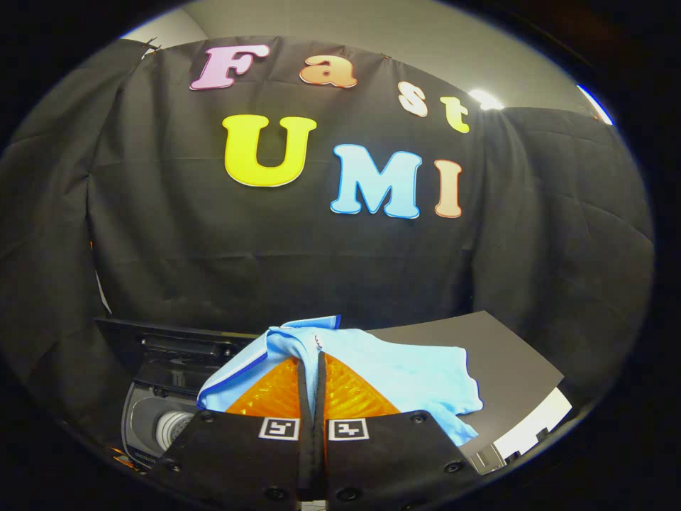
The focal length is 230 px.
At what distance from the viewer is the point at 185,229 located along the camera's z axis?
25.01 inches

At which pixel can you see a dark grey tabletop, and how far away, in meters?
[496,348], 0.317 meters

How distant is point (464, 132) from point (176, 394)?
1531 mm

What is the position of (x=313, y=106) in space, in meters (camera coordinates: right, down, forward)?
(-0.082, -0.631, 0.680)

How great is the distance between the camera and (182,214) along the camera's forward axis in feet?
2.021

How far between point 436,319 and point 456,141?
102.3 centimetres

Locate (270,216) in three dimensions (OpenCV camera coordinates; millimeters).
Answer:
(-238, -155, 766)

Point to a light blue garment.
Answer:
(397, 372)

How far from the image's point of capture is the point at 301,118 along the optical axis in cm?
68.5

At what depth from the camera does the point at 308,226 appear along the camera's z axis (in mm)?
817

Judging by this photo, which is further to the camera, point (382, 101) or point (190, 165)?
point (382, 101)

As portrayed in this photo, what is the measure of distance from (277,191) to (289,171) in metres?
0.094

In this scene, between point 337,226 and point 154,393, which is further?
point 337,226

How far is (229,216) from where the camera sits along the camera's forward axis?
70.5 cm

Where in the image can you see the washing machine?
[157,419]

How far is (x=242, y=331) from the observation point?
32.31 inches

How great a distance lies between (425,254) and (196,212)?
91.5 centimetres

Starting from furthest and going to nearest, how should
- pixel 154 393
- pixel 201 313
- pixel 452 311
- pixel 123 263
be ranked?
pixel 452 311
pixel 201 313
pixel 123 263
pixel 154 393

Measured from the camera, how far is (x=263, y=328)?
0.854 meters

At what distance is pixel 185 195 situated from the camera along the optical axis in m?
0.605
